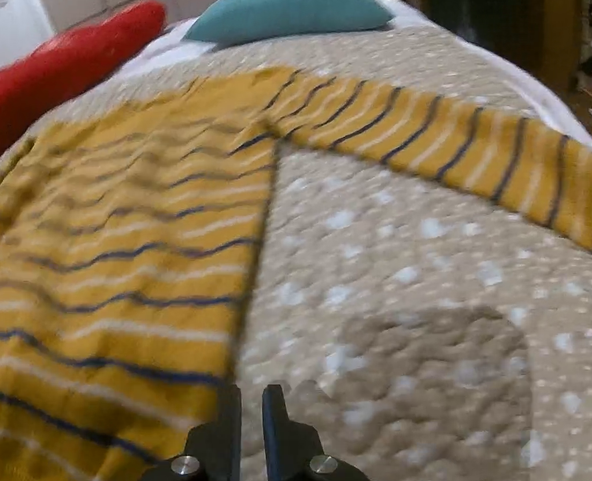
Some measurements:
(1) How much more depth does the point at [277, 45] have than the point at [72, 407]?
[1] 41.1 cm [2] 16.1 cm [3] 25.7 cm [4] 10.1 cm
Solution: 1
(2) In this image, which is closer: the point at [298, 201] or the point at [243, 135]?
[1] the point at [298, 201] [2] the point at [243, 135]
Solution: 1
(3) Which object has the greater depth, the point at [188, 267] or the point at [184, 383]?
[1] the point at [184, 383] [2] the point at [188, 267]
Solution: 2
